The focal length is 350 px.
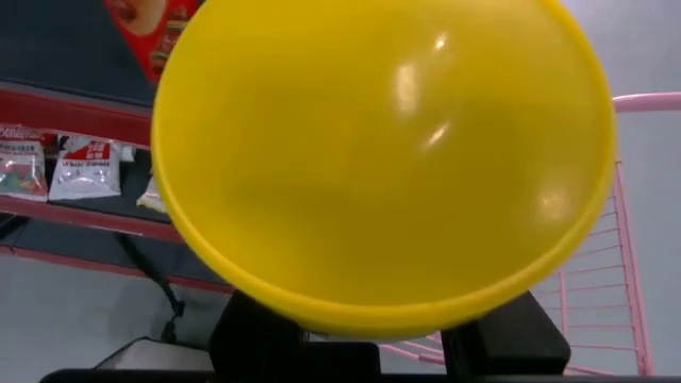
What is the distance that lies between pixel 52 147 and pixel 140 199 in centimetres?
22.2

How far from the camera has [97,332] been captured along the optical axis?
1073 millimetres

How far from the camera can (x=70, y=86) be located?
0.331 m

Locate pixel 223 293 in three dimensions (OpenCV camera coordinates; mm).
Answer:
(-365, 324, 1114)

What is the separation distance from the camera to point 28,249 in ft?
3.500

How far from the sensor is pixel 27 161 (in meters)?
0.702

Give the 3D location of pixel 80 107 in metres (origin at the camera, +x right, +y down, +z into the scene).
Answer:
(-0.241, -0.079, 0.323)

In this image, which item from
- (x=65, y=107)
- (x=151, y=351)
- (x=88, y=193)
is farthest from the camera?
(x=151, y=351)

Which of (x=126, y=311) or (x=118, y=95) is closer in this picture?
(x=118, y=95)

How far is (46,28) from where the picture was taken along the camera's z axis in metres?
0.362

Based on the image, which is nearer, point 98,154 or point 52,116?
point 52,116

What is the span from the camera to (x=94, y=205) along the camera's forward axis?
715mm

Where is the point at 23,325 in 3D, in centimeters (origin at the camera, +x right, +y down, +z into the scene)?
(-96.5, 40.8, 106.8)

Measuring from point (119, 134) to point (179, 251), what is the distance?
2.760 feet

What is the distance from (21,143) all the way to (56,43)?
508 mm

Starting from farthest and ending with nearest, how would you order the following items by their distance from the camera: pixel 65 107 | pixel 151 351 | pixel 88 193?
pixel 151 351 > pixel 88 193 > pixel 65 107

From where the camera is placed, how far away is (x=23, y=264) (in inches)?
43.93

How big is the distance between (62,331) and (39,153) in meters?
0.666

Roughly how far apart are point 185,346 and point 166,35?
3.308 feet

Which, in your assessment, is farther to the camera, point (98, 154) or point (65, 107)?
point (98, 154)

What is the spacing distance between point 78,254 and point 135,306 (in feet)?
0.778

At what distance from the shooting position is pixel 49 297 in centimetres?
109.4

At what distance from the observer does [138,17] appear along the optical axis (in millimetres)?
251
